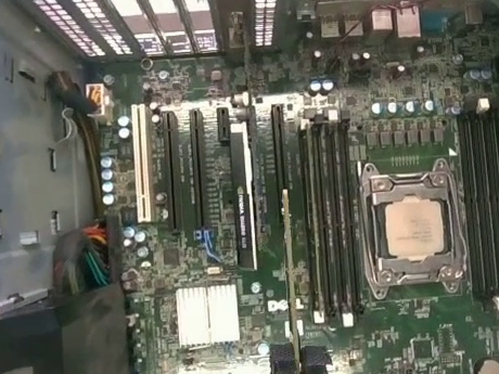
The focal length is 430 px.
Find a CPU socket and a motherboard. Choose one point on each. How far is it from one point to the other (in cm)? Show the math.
CPU socket: pixel (413, 230), depth ≈ 32.1 cm
Motherboard: pixel (413, 358), depth ≈ 32.3 cm
Offset across the image ≈ 9.7 cm
Depth offset = 32.3 − 32.1 = 0.2 cm
Total distance = √(offset across the image² + depth offset²) = √(9.7² + 0.2²) = 9.7 cm
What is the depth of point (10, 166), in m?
0.22
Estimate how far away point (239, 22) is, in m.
0.27
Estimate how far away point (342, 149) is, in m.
0.32
